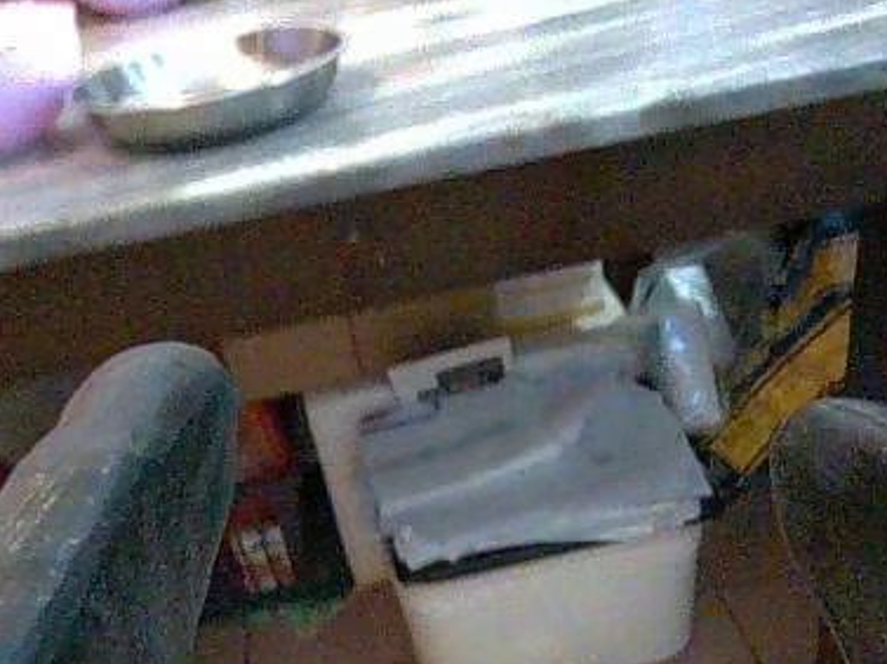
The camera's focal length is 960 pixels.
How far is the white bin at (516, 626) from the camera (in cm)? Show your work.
Real size: about 29.2 cm
Endpoints: (414, 645), (692, 596)
Size in pixels = sqrt((692 - 414)^2 + (645 - 596)^2) = 282 px
Depth = focal length * real size / size in pixels = 960 * 29.2 / 282 = 99.4 cm
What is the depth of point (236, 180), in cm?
44.5
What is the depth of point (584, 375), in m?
1.04
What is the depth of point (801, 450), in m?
0.10
